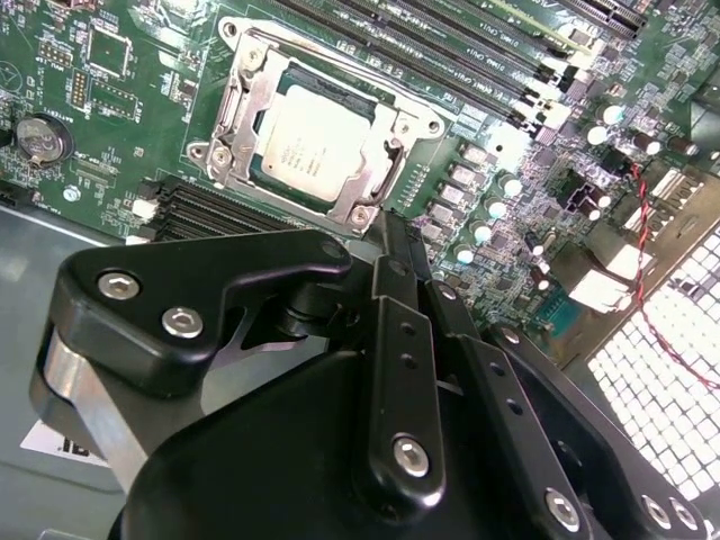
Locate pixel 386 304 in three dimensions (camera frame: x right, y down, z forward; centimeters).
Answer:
(0.6, 0.8, 9.6)

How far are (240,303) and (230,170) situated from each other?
130mm

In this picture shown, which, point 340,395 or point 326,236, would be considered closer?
point 340,395

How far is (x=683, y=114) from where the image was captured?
0.634 feet

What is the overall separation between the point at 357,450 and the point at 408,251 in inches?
3.18

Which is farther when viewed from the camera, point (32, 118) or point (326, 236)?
point (32, 118)

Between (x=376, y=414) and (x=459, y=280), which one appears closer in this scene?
(x=376, y=414)

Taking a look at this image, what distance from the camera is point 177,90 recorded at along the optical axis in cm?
19.3

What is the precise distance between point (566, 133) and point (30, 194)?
258 millimetres

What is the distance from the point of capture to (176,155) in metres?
0.208

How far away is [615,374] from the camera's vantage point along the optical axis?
0.658 feet

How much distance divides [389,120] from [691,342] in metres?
0.151

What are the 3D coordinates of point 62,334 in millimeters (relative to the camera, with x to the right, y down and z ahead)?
(-47, 11, 70)

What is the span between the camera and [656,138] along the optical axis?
19.6 centimetres

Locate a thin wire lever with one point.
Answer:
(339, 65)

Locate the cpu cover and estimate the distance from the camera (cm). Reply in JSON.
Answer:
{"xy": [383, 171], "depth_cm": 20.3}

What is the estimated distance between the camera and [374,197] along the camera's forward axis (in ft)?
0.703

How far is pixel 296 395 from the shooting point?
0.243ft

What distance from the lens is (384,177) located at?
0.205 meters
